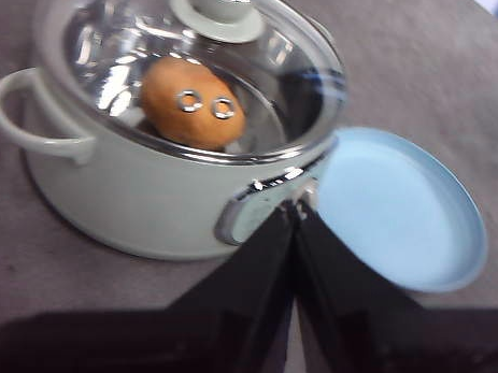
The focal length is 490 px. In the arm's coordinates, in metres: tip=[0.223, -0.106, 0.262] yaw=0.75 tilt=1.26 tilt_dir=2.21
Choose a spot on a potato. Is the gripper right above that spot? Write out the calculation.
Potato: pixel (190, 102)
Spot straight below the gripper: below the image
Error right in the image ≈ -0.035 m
Error up in the image ≈ 0.217 m
Image right, in the arm's axes = (cos(yaw), sin(yaw)) = (cos(0.75), sin(0.75)) = (0.732, 0.682)
Image up, in the arm's axes = (-sin(yaw), cos(yaw)) = (-0.682, 0.732)
Move = error right * image right + error up * image up = -0.035 * (0.732, 0.682) + 0.217 * (-0.682, 0.732) = (-0.174, 0.135) m
Target = tip + move = (0.223, -0.106) + (-0.174, 0.135) = (0.049, 0.029) m
Distance to move = sqrt((-0.174)^2 + 0.135^2) = 0.220 m
Lined up (within 0.02 m)? 0.220 >= 0.02, so no
